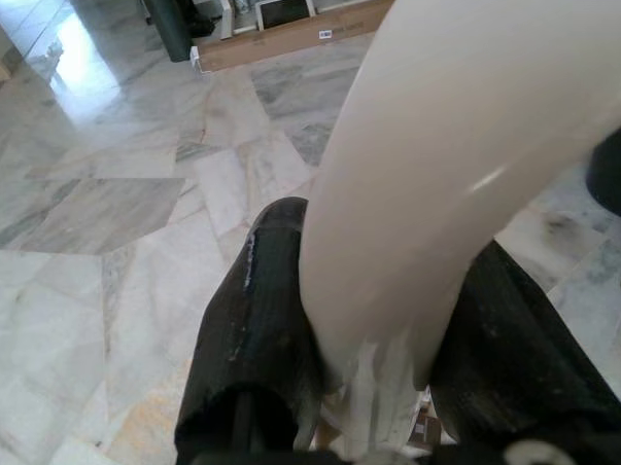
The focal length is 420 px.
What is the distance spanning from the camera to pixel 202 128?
135.9 cm

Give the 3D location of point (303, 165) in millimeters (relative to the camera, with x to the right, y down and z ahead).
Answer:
(-21, -186, 1142)

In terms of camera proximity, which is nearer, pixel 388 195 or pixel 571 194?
pixel 388 195

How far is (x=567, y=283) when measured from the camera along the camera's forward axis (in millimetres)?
798

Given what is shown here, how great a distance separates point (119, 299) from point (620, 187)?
1.097 m

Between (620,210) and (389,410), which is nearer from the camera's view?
(389,410)

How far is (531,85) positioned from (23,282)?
1.284 meters

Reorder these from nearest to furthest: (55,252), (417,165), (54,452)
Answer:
(417,165) → (54,452) → (55,252)

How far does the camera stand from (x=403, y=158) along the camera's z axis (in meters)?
0.064

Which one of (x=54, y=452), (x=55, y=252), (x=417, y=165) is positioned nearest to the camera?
(x=417, y=165)

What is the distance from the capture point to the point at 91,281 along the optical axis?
40.38 inches

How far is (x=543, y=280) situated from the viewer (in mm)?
810

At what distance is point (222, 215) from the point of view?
1079 mm

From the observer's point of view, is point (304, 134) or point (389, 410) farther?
point (304, 134)

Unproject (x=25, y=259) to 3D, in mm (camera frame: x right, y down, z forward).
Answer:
(-774, 74, 1125)

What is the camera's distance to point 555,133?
0.055 m

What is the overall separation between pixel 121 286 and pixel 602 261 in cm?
104.0

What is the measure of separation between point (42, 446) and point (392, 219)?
3.211 ft

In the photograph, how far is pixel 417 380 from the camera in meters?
0.070

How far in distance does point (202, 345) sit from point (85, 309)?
1053mm

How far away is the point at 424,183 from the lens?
6.3 cm

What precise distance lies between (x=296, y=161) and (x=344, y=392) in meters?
1.113

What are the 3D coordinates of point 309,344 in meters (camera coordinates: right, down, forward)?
(0.000, 0.017, 0.063)
